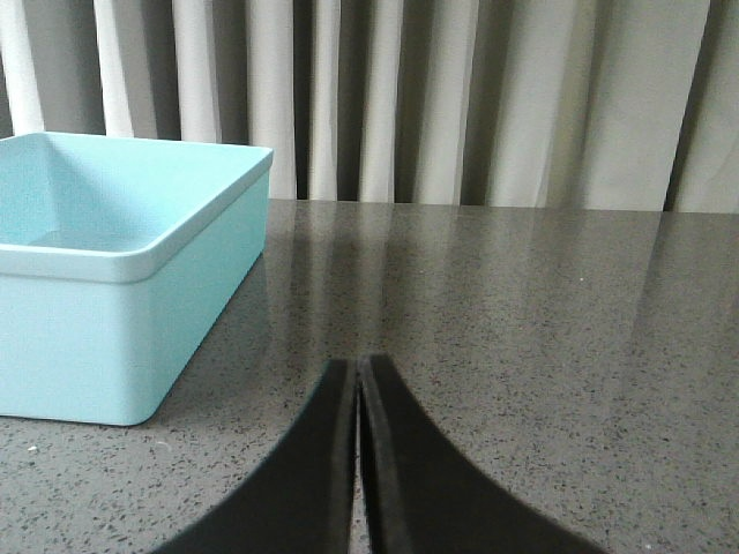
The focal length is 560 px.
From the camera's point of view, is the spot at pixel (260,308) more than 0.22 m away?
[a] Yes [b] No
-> [a]
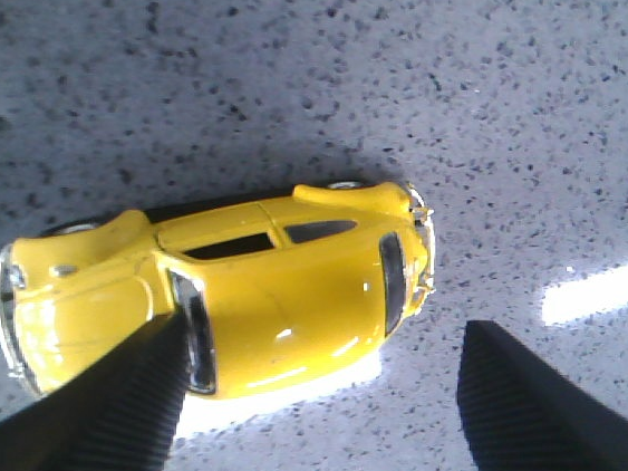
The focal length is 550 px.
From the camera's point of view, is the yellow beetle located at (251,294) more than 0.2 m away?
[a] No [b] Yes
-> [a]
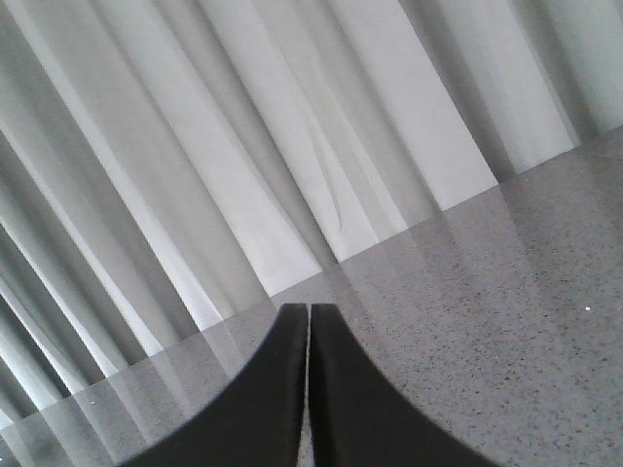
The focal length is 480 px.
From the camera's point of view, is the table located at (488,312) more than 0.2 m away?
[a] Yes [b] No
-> [a]
